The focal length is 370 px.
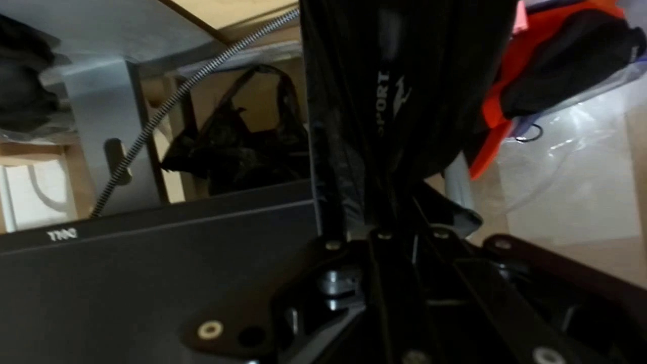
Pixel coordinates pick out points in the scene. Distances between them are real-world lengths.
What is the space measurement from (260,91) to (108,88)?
15.1 cm

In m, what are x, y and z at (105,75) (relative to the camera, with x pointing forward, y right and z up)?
(0.372, -0.220, 0.108)

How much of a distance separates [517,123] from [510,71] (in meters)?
0.058

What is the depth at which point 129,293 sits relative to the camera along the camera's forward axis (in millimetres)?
304

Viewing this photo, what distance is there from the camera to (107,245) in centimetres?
30.0

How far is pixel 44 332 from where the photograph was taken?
0.322 m

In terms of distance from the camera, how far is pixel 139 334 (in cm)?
30.9

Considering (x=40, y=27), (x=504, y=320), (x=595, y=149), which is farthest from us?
(x=595, y=149)

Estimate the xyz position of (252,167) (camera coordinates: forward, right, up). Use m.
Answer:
(0.311, -0.061, 0.013)

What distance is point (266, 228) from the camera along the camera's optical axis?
278mm

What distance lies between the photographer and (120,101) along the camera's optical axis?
0.375 m

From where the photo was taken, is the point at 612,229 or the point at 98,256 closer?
the point at 98,256

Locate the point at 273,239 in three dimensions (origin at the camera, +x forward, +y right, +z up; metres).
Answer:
(0.279, -0.039, -0.042)

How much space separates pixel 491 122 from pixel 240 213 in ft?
1.003

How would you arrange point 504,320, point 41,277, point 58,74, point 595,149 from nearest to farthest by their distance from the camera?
point 504,320
point 41,277
point 58,74
point 595,149

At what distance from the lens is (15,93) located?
0.281 m

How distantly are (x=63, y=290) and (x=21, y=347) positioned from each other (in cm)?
7.4

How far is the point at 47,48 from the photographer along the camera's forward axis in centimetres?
28.9

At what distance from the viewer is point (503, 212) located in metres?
0.609

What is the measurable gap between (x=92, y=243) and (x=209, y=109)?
0.581 ft

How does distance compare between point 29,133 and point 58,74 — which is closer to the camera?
point 58,74

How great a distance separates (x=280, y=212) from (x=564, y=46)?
1.118 ft

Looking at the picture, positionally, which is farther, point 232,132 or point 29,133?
point 29,133
